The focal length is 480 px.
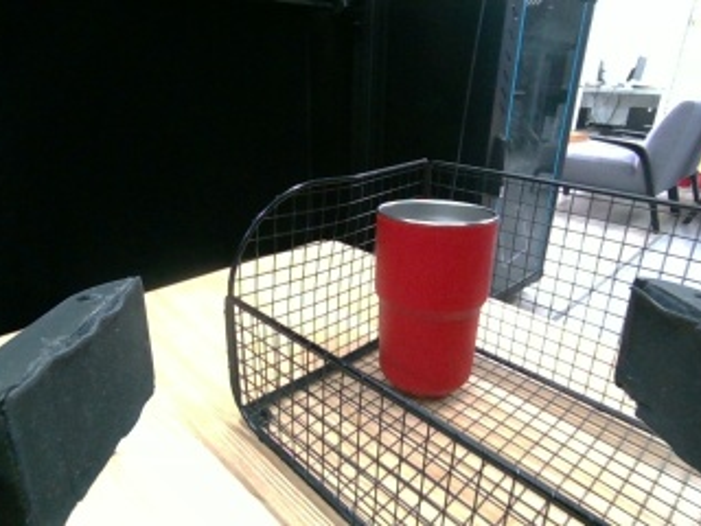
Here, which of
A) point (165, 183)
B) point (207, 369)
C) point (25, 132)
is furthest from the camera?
point (165, 183)

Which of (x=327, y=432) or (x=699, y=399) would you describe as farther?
(x=327, y=432)

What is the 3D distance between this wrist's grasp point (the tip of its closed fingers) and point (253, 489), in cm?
22.5

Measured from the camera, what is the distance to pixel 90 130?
102.6 cm

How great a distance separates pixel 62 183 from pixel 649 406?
117.2 centimetres

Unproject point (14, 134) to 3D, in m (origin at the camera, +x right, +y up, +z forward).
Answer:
(-0.677, 0.258, 0.939)

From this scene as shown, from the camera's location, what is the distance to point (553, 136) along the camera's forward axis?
1.779 m

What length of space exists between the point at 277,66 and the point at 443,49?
45.8 centimetres

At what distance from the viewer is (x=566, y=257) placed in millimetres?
2315

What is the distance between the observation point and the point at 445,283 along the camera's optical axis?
0.311 meters

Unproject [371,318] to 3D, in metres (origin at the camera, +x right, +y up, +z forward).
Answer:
(0.021, -0.057, 0.488)

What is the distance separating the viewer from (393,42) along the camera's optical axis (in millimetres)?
1400

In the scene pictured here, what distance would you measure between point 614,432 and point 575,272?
78.42 inches

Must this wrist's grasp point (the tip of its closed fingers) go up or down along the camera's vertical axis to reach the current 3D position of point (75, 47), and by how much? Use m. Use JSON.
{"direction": "up", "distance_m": 0.449}

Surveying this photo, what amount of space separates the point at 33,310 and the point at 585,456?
113.9 cm

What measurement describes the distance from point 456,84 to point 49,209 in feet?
3.460

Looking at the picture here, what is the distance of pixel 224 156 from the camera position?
4.155ft

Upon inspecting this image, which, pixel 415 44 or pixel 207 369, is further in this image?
pixel 415 44

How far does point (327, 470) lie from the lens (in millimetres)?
294

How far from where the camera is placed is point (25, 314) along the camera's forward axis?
1043 mm

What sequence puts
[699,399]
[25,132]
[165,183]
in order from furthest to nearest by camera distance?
[165,183] → [25,132] → [699,399]

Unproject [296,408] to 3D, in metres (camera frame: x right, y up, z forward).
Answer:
(-0.040, -0.108, 0.351)

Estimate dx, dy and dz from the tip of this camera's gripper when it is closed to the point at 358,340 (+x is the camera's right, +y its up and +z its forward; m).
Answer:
(0.000, -0.066, 0.330)

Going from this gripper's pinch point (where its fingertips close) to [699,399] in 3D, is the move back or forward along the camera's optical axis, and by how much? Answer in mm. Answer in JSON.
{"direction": "back", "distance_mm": 39}

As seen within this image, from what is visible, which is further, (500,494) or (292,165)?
(292,165)

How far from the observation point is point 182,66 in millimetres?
1117

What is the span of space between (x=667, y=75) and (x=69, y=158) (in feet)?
14.726
